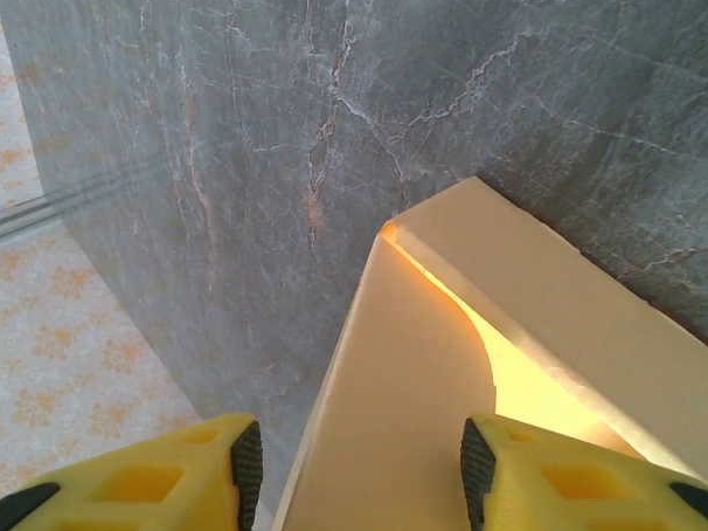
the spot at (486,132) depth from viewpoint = 13.5 centimetres
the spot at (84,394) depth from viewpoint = 66.6 centimetres
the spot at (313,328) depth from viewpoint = 27.4 centimetres
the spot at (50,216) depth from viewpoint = 71.5 centimetres
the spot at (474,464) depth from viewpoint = 8.4 centimetres
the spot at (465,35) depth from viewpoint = 12.5 centimetres
